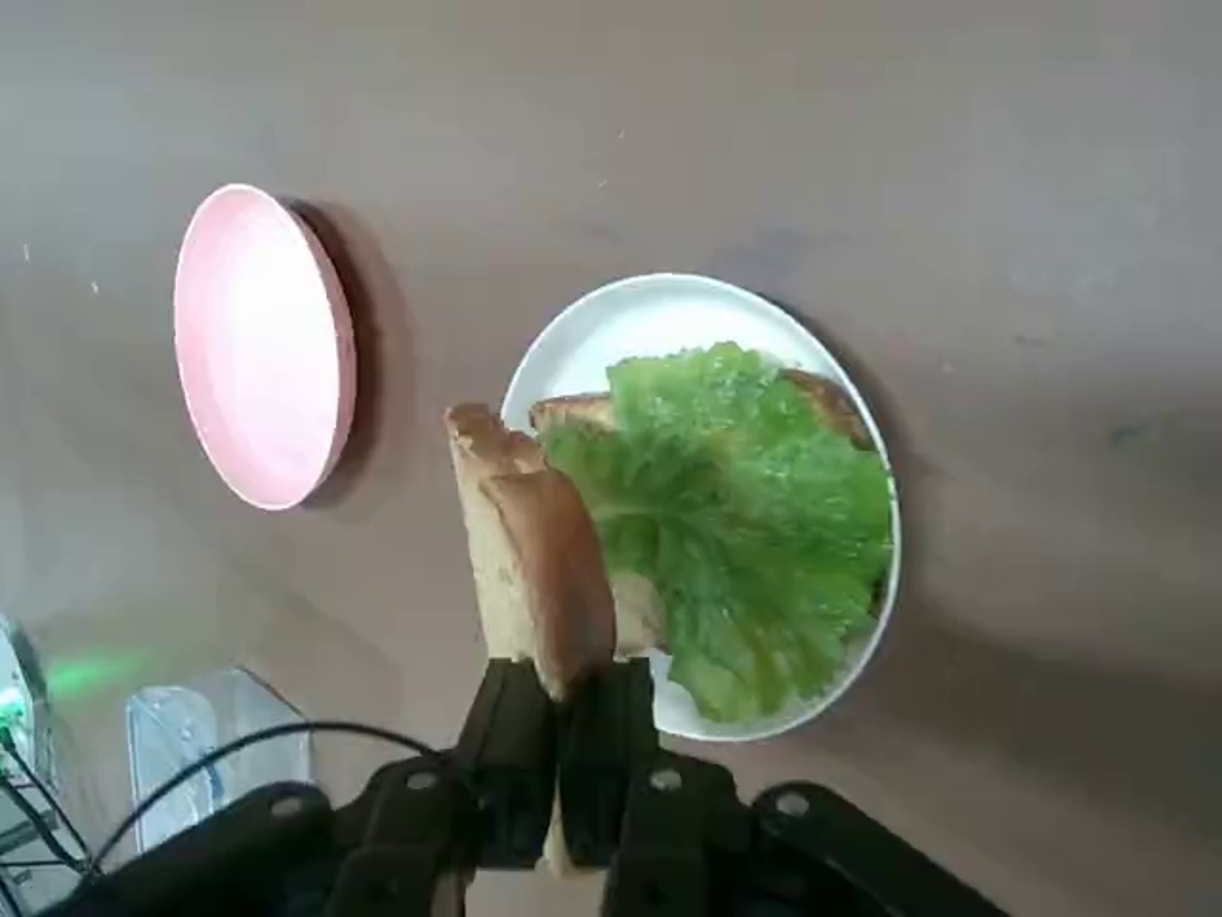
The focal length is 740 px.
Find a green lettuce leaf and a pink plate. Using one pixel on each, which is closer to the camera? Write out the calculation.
Green lettuce leaf: at (722, 491), depth ≈ 25.4 cm
Pink plate: at (264, 352), depth ≈ 48.6 cm
Comparison: 25.4 < 48.6
Closer: green lettuce leaf
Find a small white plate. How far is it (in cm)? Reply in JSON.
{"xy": [655, 314], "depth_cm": 29.0}
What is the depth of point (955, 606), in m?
0.25
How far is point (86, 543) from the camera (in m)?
0.79
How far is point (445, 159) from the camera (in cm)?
36.3
